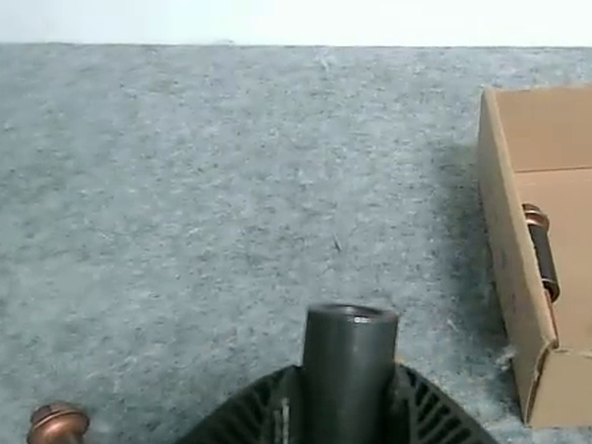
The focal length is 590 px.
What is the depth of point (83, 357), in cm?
24.9
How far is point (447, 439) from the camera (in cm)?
10.0
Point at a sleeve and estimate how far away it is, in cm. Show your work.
Pixel: (346, 395)
Opposite edges: (299, 395), (388, 406)
Apparent span = sqrt((388 - 299)^2 + (406 - 395)^2) = 90 px
Real span: about 1.8 cm
Distance = focal length * real span / apparent span = 590 * 1.8 / 90 = 11.8 cm
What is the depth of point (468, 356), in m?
0.238
